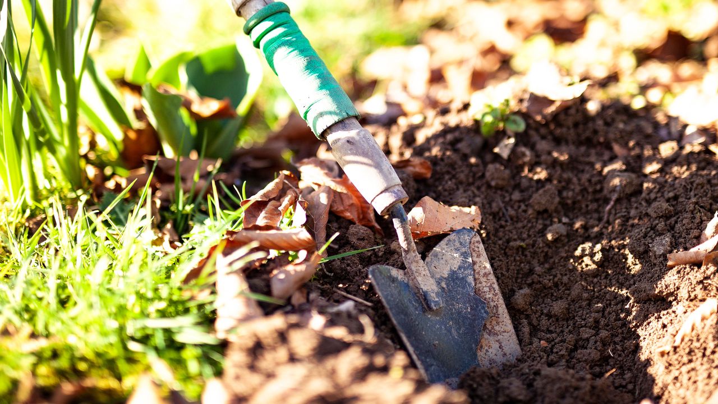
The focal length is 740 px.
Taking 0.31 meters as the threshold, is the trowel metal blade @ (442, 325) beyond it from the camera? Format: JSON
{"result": true}
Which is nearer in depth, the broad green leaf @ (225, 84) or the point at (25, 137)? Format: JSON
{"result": "point at (25, 137)"}
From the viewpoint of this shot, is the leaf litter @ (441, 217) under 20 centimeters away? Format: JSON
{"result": false}
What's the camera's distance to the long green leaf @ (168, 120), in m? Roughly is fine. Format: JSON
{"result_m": 0.64}
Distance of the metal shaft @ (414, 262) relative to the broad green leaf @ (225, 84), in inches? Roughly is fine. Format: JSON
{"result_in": 12}
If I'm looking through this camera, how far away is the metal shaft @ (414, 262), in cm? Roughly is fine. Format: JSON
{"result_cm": 52}
